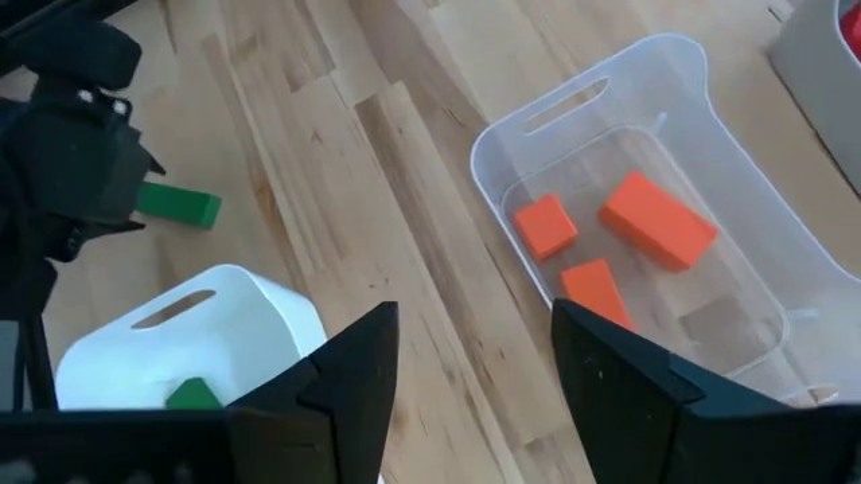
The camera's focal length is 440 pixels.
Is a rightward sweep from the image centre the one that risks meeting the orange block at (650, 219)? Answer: yes
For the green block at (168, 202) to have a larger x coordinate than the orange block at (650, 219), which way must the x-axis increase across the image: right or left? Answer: left
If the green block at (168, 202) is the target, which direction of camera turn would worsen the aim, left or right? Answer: right
